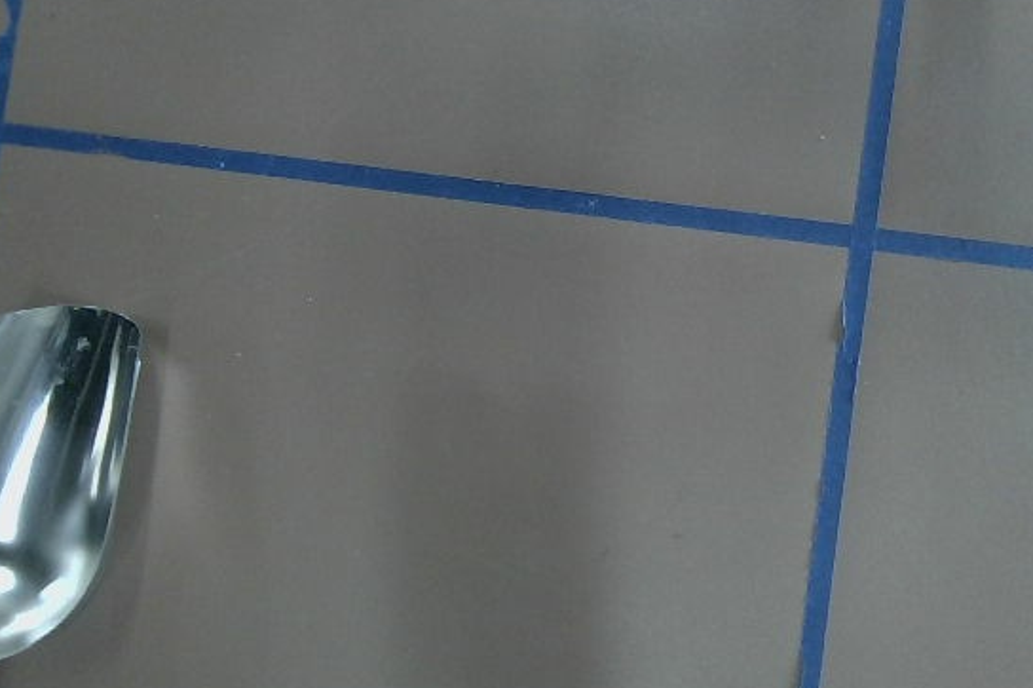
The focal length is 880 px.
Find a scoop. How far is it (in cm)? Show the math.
Location: (61, 365)
Edge pixels: (61, 306), (61, 622)
Size in pixels = 622 - 306 = 316 px
Real size ≈ 13.5 cm
Distance from the camera = focal length × real size / size in pixels = 880 × 13.5 / 316 = 37.6 cm
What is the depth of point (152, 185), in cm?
40.3
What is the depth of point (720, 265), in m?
0.386
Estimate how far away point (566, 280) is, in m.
0.390
